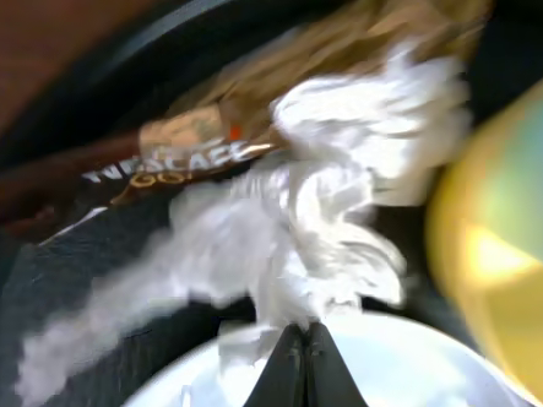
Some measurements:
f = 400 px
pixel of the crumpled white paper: (320, 216)
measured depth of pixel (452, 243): 12.6 centimetres
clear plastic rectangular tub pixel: Can't see any clear plastic rectangular tub
